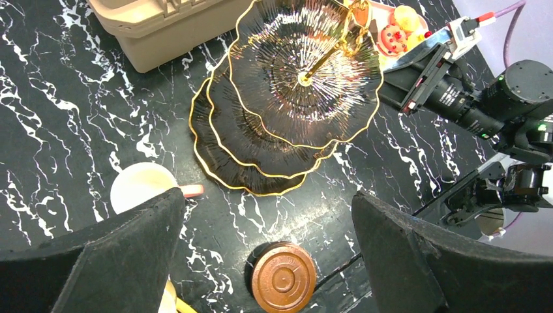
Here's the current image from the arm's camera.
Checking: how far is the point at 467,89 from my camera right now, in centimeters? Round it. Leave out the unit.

39

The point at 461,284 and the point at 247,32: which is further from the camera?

point at 247,32

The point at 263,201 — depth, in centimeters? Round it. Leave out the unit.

51

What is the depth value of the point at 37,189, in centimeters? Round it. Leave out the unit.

42

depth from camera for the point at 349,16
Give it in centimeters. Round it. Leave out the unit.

29

